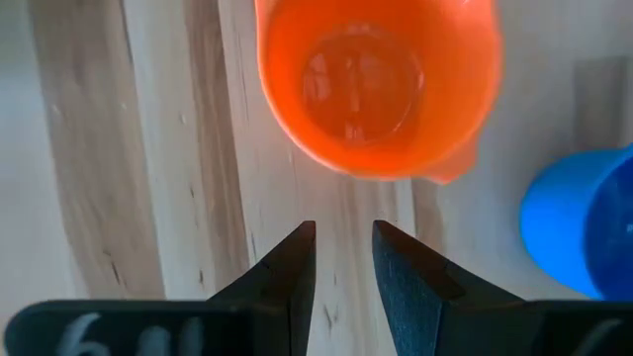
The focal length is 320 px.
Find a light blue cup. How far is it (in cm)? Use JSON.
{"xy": [577, 207], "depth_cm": 13.0}
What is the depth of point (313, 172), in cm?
16.3
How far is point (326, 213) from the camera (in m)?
0.165
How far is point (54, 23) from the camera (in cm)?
15.0
